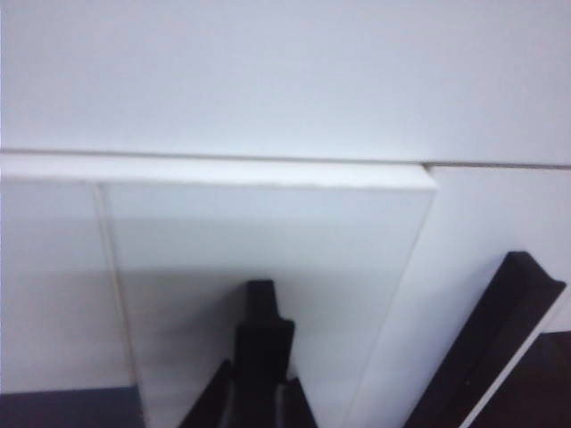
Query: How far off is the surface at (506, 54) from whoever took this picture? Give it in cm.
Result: Approx. 7.7 cm
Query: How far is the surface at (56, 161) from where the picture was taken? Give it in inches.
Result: Approx. 3.0 in
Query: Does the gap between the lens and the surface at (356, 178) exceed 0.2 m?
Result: No
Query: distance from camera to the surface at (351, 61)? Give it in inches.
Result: Approx. 2.9 in
